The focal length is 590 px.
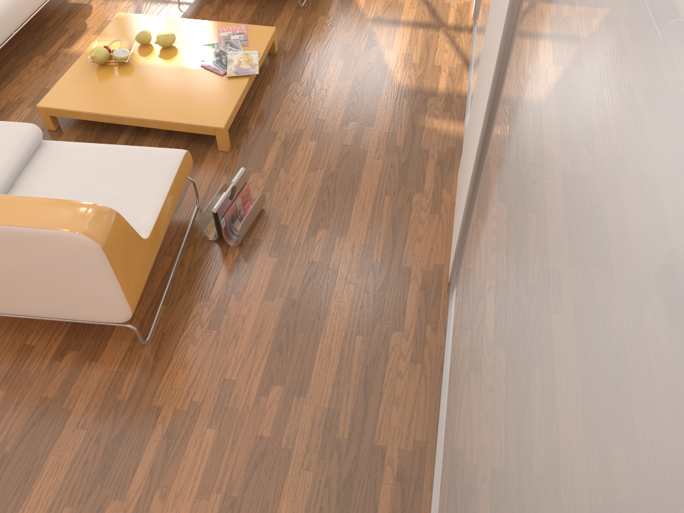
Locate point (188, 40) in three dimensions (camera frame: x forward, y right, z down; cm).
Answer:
(344, -89, -126)

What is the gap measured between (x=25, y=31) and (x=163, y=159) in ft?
7.11

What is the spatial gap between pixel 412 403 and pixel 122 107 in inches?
81.8

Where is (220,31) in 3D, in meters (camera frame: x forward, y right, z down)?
(3.50, -0.72, -1.33)

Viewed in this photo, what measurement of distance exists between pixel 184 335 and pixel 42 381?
1.71 ft

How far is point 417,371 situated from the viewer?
2.19 meters

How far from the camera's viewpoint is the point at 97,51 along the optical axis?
10.5 ft

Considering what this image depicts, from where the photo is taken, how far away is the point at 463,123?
3.17 m

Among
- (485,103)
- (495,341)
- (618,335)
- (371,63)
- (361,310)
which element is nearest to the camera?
(618,335)

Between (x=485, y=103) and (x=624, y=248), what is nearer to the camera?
(x=624, y=248)

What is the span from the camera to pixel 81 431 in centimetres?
204

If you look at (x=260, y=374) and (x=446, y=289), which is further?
(x=446, y=289)

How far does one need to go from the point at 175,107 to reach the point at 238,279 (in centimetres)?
109

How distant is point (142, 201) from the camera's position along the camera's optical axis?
7.46 ft

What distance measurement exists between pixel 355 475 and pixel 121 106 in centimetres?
217

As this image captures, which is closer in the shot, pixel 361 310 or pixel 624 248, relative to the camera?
pixel 624 248

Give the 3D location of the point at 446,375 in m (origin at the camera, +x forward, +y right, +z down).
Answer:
(2.12, 0.37, 0.43)

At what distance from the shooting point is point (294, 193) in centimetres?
282

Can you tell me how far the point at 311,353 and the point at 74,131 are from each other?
1878mm

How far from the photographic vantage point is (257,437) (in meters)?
2.03

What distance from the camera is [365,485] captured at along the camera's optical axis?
1.92m

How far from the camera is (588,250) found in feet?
1.93

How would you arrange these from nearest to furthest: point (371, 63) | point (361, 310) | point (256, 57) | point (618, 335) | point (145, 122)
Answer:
point (618, 335), point (361, 310), point (145, 122), point (256, 57), point (371, 63)
